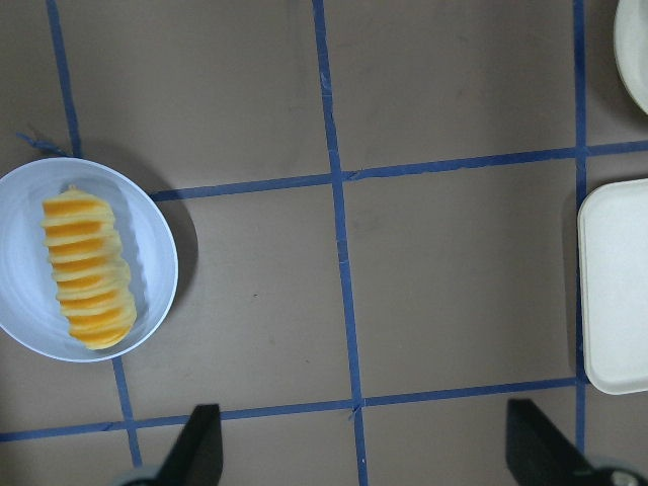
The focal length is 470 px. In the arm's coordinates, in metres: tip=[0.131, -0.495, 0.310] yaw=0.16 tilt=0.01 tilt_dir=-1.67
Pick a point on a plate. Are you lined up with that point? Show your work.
Plate: pixel (32, 319)
Going straight down, the gripper lands at: (339, 263)
Error right in the image ≈ -0.312 m
Error up in the image ≈ -0.050 m
Image right, in the arm's axes = (cos(yaw), sin(yaw)) = (cos(0.16), sin(0.16)) = (0.987, 0.159)
Image up, in the arm's axes = (-sin(yaw), cos(yaw)) = (-0.159, 0.987)
Move = error right * image right + error up * image up = -0.312 * (0.987, 0.159) + (-0.050) * (-0.159, 0.987) = (-0.300, -0.099) m
Target = tip + move = (0.131, -0.495) + (-0.300, -0.099) = (-0.169, -0.594) m
Length of the move = sqrt((-0.300)^2 + (-0.099)^2) = 0.316 m
Lined up (within 0.02 m)? 0.316 >= 0.02, so no
